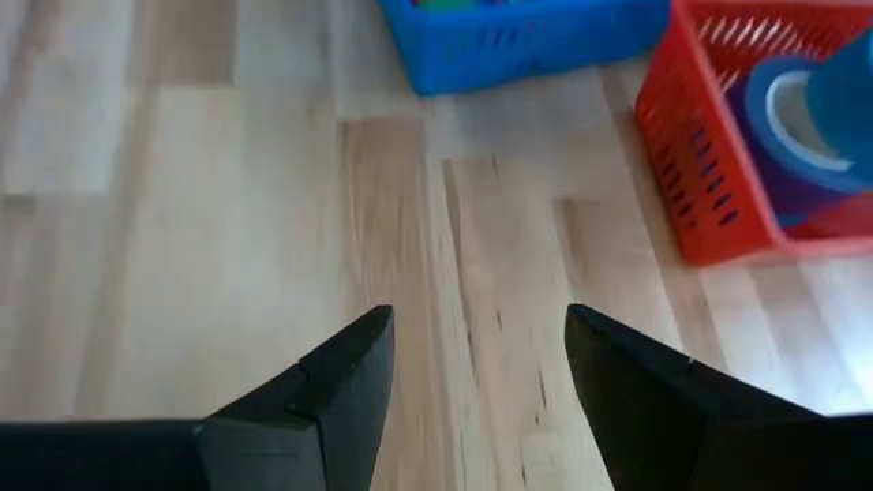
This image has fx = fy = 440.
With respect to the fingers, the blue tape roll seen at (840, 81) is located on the right.
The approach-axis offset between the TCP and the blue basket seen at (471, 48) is 10.2 cm.
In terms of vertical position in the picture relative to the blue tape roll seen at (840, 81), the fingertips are further down.
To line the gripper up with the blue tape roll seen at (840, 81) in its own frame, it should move 13.1 cm right and 5.6 cm up.
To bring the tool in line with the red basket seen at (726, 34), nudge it right.
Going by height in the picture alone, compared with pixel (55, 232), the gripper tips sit lower.
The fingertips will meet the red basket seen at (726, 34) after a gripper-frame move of 11.4 cm right, 7.5 cm up and 12.0 cm forward.
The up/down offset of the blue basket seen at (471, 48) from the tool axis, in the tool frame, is 6.8 cm up.
